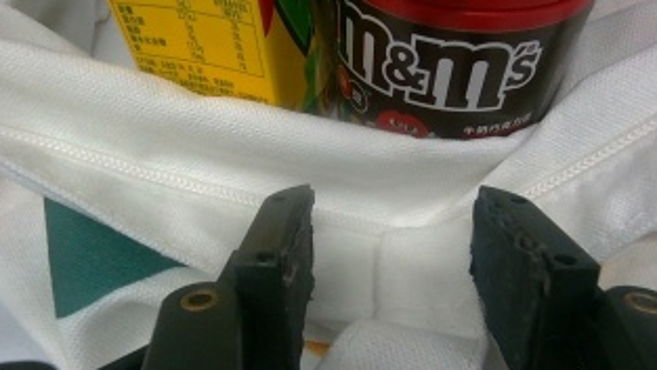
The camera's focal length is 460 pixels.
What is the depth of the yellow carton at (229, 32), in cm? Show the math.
True size ≈ 4.8 cm
Edge pixels: (122, 32), (313, 32)
Apparent size = 313 − 122 = 191 px
Depth = focal length × true size ÷ apparent size = 460 × 4.8 ÷ 191 = 11.6 cm
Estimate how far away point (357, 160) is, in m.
0.118
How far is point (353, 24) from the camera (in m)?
0.104
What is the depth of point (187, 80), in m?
0.120
